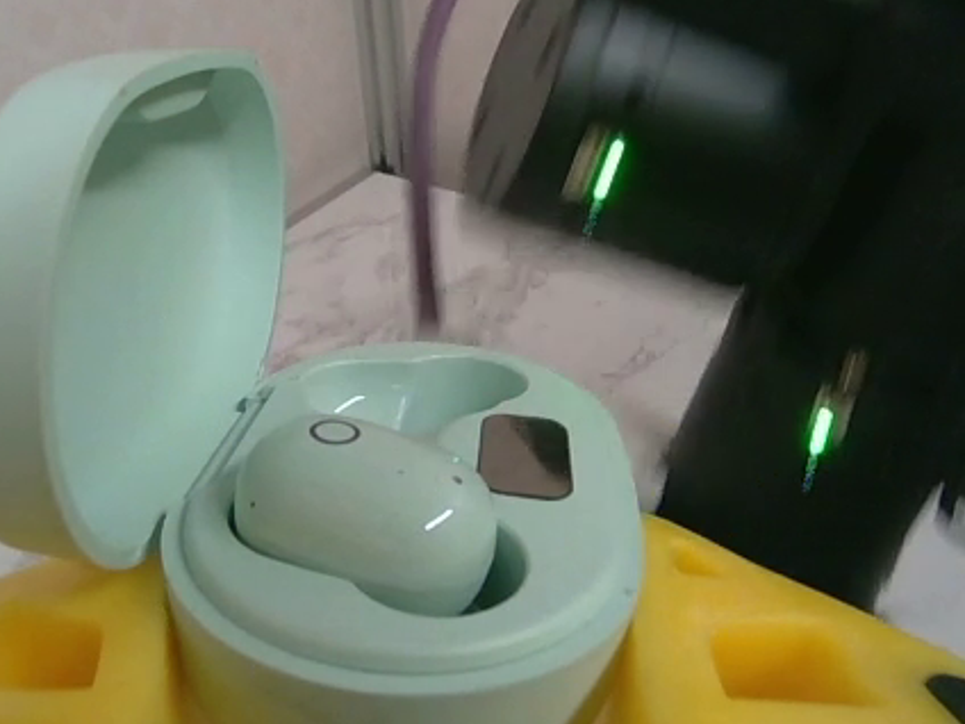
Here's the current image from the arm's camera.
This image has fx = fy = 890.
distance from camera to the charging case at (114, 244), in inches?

approximately 3in

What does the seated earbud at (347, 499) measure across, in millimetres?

approximately 12mm

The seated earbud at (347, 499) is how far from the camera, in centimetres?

approximately 7cm

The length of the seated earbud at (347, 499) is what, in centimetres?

approximately 2cm

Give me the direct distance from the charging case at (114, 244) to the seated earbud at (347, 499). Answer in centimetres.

approximately 3cm

